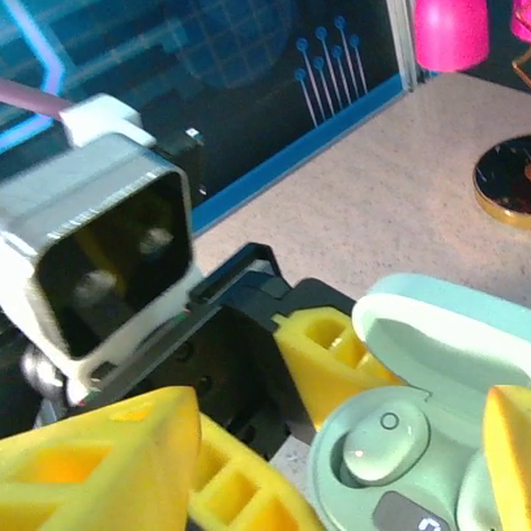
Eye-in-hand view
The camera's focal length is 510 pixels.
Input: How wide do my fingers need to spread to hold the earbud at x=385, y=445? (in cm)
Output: roughly 1.5 centimetres
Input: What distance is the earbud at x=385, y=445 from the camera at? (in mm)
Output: About 119 millimetres.
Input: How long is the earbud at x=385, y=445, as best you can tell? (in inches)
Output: 0.9 inches.
